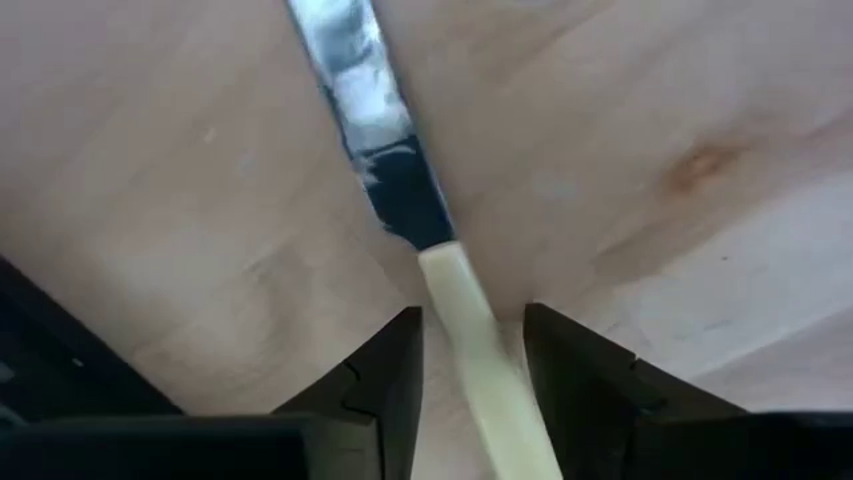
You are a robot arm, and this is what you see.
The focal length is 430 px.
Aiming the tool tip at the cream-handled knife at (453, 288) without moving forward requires 0.4 cm left and 0.5 cm up.
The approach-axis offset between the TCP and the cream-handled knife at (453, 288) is 0.7 cm.
